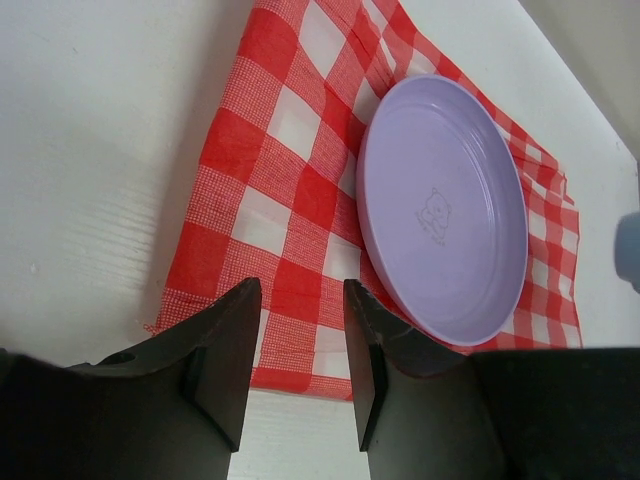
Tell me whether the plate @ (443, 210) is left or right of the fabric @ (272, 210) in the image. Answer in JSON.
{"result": "right"}
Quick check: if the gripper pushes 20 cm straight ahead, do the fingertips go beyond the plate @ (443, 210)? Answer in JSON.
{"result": true}
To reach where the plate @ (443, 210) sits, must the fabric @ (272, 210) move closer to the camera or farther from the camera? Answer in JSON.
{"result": "farther"}
